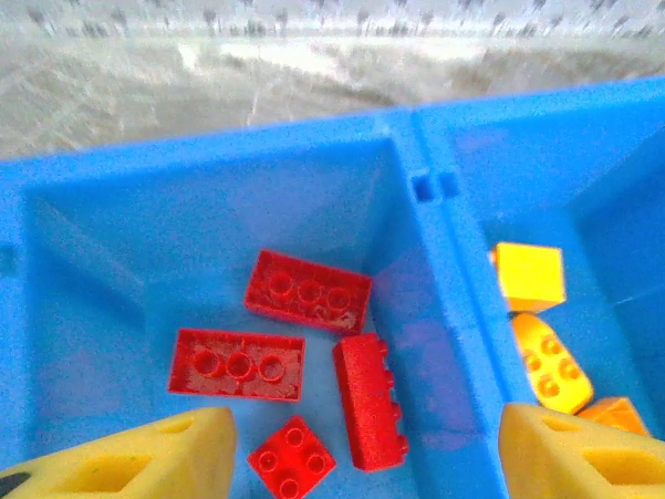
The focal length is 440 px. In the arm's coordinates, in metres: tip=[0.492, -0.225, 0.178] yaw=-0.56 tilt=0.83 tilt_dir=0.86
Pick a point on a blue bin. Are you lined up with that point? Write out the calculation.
Blue bin: pixel (131, 243)
Spot straight below the gripper: (322, 433)
Error right in the picture ≈ -0.092 m
Error up in the picture ≈ 0.079 m
Picture right, in the arm's axes = (cos(yaw), sin(yaw)) = (cos(-0.56), sin(-0.56)) = (0.847, -0.531)
Picture up, in the arm's axes = (-sin(yaw), cos(yaw)) = (0.531, 0.847)
Move = error right × picture right + error up × picture up = -0.092 × (0.847, -0.531) + 0.079 × (0.531, 0.847) = (-0.036, 0.116) m
Goal = tip + move = (0.492, -0.225) + (-0.036, 0.116) = (0.456, -0.109) m
Length of the move = √((-0.036)² + 0.116²) = 0.121 m
Lined up (within 0.02 m)? 0.121 ≥ 0.02, so no
